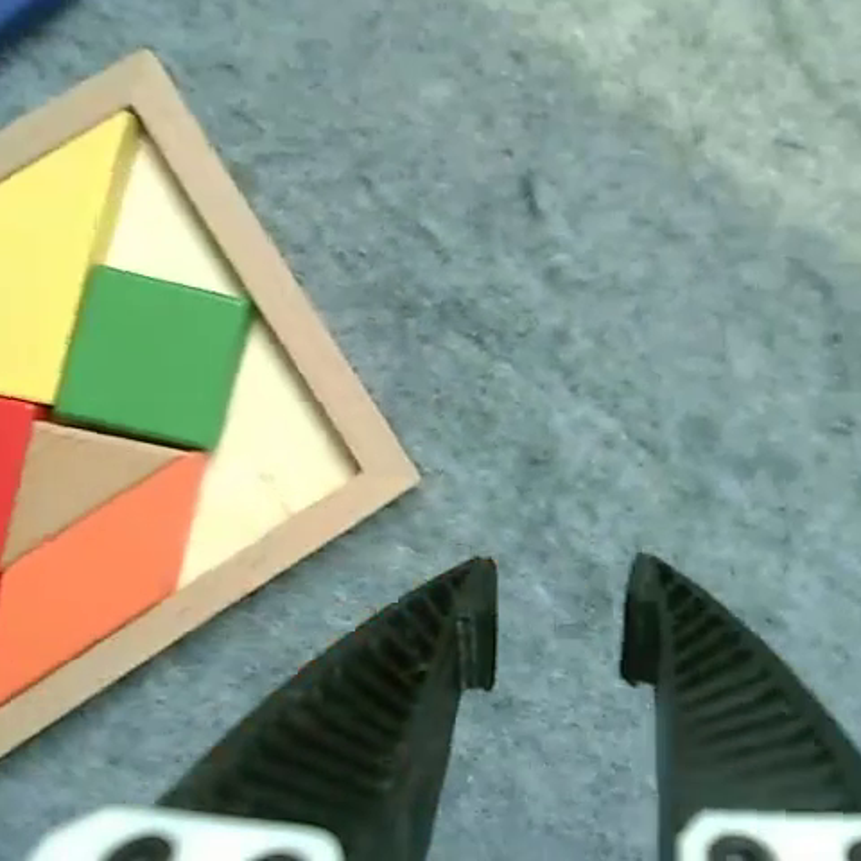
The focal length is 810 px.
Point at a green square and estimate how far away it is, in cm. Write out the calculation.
Location: (153, 356)
Edges: (70, 341), (233, 377)
Span in pixels = sqrt((233 - 70)**2 + (377 - 341)**2) = 167 px
True span ~ 3.7 cm
Depth = focal length * true span / span in pixels = 810 * 3.7 / 167 = 17.9 cm
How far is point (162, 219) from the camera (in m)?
0.194
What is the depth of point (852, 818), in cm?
7.7
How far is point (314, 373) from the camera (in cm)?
19.4
